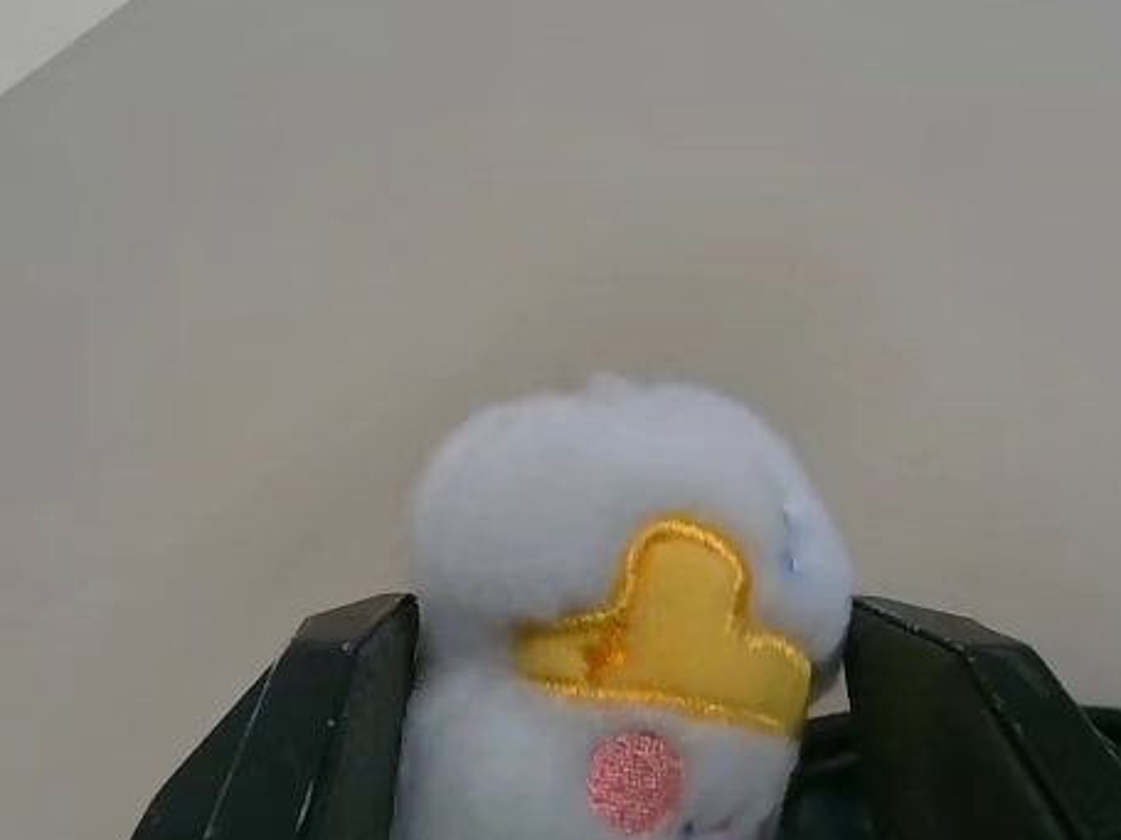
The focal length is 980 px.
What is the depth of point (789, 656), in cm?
8.8
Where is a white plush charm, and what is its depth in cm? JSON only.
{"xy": [631, 575], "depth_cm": 8.4}
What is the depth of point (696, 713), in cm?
8.4
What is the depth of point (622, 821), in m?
0.083
